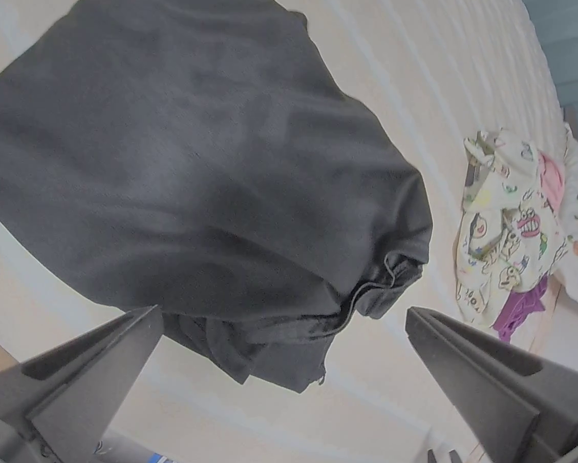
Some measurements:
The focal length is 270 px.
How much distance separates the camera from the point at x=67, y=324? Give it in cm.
13.1 cm from the camera.
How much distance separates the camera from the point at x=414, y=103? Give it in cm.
24.5 cm from the camera.
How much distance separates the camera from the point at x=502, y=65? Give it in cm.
37.2 cm from the camera.
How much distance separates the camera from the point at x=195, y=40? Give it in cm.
13.0 cm from the camera.
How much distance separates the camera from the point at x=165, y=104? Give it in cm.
13.1 cm from the camera.
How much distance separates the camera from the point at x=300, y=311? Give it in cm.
19.3 cm from the camera.
